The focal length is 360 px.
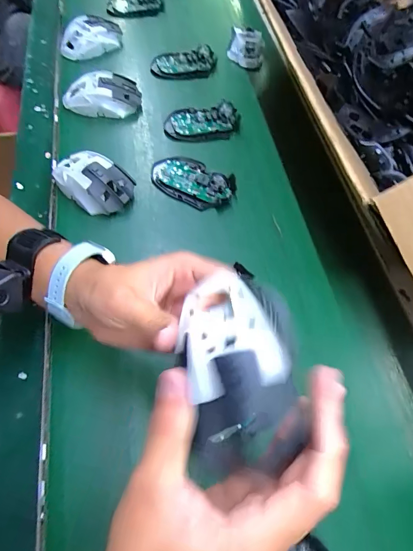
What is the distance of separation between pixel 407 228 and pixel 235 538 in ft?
0.870

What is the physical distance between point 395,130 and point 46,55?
569 mm

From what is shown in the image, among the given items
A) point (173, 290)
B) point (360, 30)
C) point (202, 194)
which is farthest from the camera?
point (360, 30)

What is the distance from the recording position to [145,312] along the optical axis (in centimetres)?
23.8

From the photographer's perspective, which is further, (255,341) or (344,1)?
(344,1)

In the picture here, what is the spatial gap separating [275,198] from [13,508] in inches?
17.00

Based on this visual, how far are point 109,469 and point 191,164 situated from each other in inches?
14.97

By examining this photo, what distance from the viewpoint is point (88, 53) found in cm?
62.1

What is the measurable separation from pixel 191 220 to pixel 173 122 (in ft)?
0.552

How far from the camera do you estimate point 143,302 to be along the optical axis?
0.242 metres

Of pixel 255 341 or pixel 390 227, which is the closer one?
pixel 255 341

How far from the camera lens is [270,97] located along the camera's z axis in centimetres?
64.7

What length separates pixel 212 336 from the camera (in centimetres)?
20.7

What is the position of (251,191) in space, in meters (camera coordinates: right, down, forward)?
(0.062, -0.114, 0.493)

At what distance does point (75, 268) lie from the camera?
301 mm

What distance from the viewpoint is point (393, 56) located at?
0.476 m

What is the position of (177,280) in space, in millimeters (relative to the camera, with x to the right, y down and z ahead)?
(-21, 4, 266)

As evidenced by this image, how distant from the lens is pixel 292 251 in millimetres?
480

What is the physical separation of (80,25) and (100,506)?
2.306ft

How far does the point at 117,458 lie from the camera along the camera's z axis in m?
0.350

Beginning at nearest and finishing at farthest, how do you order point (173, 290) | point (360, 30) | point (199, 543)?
point (199, 543)
point (173, 290)
point (360, 30)

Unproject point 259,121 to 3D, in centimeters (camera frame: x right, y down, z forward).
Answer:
(8.3, -24.1, 56.9)

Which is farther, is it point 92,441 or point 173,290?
point 92,441
